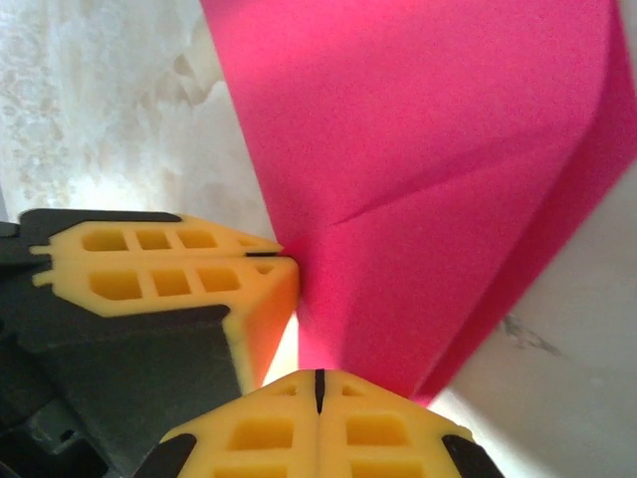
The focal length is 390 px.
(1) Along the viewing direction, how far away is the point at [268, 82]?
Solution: 117 millimeters
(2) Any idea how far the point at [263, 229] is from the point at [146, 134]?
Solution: 89 millimeters
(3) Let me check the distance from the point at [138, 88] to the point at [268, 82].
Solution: 91 millimeters
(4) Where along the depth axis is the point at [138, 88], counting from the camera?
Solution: 176 millimeters
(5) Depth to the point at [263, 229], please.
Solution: 133 millimeters
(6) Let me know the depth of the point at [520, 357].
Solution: 81 millimeters
